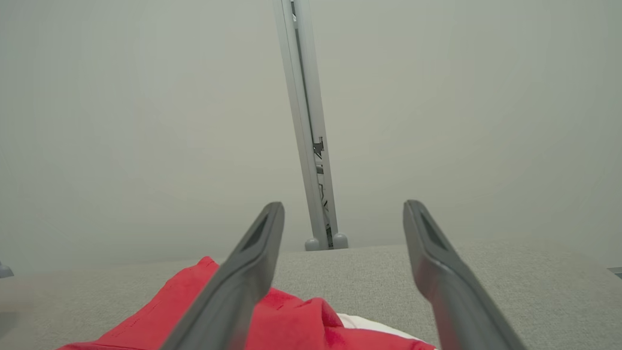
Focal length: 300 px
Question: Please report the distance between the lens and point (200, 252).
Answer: About 81.1 centimeters.

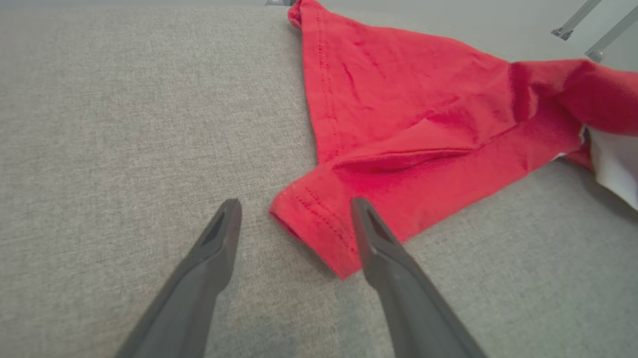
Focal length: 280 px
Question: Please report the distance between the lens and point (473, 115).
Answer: About 17.3 centimeters.

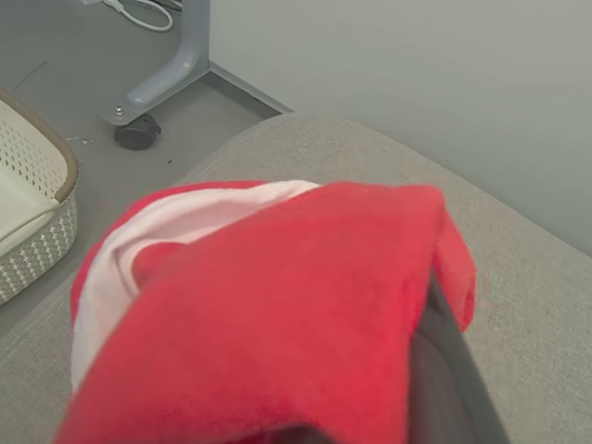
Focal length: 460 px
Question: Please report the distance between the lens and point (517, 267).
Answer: About 33.0 centimeters.

